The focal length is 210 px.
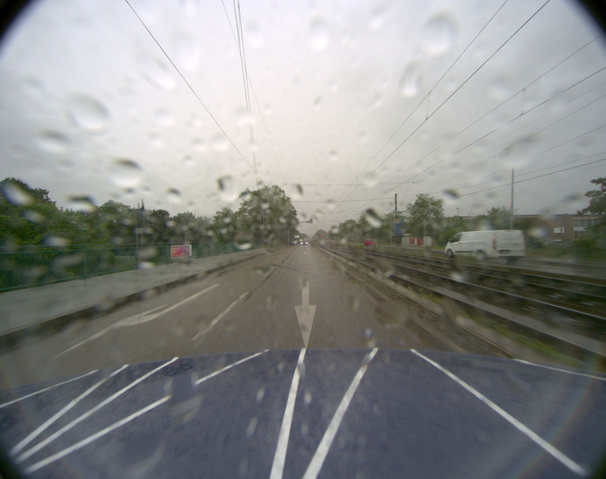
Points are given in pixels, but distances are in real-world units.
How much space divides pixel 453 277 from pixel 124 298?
11.7 m

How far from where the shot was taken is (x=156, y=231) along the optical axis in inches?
2839

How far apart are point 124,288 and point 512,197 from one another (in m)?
25.6

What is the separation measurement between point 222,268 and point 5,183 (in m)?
79.1

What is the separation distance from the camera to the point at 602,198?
27.0 metres

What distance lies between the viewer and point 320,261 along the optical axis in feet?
50.7

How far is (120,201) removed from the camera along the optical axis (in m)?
79.0

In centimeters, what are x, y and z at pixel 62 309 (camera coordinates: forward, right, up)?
(511, -581, -161)

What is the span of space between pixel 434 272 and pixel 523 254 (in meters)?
5.36

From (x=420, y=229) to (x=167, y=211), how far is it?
3312 inches

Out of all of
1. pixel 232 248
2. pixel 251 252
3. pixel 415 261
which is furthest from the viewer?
pixel 251 252

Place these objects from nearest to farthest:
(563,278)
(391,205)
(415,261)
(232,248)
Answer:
(563,278) → (415,261) → (232,248) → (391,205)

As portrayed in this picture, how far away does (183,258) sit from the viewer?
14.7 metres

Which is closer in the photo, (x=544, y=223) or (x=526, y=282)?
(x=526, y=282)

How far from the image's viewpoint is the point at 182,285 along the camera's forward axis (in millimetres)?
8290

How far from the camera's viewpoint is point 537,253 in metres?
11.2

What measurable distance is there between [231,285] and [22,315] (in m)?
4.86

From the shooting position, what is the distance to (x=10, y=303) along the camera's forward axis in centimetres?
547

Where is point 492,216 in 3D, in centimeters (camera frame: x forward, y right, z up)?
(4067, 3599, 484)

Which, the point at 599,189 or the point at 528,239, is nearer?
the point at 528,239

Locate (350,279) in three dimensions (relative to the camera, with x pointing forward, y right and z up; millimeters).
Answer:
(8251, 1807, -1438)

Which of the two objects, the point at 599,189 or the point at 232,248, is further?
the point at 599,189

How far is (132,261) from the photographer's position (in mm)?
10381
